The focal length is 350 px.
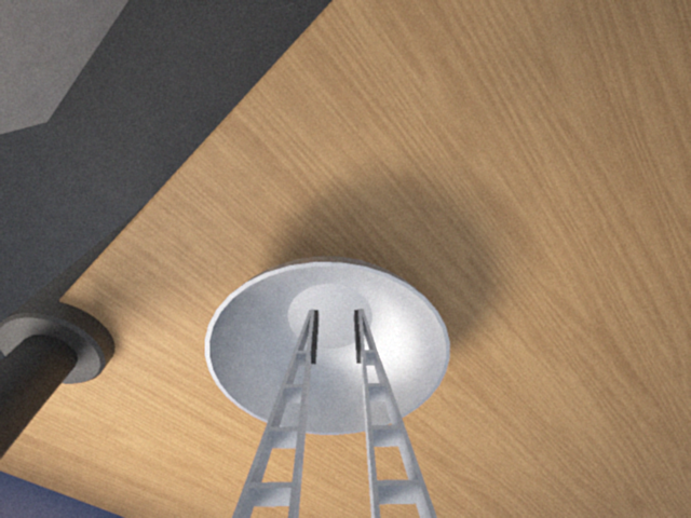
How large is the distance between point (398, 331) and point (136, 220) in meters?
0.234

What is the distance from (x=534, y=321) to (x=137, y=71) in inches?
37.59

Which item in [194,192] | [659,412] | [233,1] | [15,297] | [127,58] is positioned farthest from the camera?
[15,297]

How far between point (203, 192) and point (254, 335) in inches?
5.08

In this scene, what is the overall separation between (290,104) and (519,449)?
476 millimetres

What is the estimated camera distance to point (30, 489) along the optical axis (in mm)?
472

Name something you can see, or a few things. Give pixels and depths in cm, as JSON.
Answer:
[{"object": "bowl", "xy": [275, 324], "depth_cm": 31.7}]

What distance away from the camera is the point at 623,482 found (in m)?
0.485

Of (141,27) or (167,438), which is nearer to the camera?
(167,438)

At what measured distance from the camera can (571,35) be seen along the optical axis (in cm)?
20.8

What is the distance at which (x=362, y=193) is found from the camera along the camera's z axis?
259 mm

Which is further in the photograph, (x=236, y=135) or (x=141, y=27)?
(x=141, y=27)

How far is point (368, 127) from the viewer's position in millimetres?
234

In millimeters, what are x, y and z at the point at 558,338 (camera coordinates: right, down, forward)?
(207, 77, 338)

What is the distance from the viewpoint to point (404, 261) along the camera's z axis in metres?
0.290

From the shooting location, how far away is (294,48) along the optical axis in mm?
210

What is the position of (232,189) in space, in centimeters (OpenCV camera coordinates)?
(-8.3, -5.1, 25.6)

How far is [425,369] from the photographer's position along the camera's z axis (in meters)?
0.297
